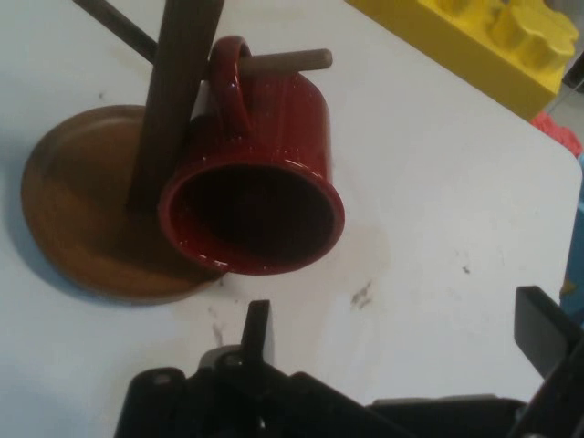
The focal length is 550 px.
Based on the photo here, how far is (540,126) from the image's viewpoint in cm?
96.8

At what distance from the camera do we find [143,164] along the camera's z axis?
31.0cm

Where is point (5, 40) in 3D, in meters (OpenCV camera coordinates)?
(-0.210, -0.130, 0.406)

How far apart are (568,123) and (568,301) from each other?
810 mm

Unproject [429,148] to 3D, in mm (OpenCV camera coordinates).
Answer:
(127, -65, 513)

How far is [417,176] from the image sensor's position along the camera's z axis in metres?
0.488

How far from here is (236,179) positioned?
37.8 centimetres

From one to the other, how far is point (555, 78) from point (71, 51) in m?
0.703

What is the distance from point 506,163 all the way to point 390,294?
21.9cm

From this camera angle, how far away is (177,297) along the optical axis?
0.342m

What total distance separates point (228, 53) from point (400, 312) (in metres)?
0.231

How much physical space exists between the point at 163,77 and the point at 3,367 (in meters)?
0.176

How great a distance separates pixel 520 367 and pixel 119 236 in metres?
0.306

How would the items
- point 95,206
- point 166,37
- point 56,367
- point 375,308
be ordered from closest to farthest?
point 166,37
point 56,367
point 95,206
point 375,308

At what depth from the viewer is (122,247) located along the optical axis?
1.119 ft

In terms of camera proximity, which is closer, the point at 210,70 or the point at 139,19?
the point at 210,70

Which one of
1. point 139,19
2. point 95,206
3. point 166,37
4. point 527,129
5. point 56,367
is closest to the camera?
point 166,37

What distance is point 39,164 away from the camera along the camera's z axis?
344 millimetres

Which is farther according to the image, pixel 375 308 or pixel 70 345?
pixel 375 308

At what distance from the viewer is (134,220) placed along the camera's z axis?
35.3 centimetres

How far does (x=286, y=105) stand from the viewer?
0.294 metres

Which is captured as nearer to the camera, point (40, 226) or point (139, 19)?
point (40, 226)

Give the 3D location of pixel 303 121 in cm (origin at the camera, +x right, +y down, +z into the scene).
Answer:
(0.6, -5.1, 29.3)
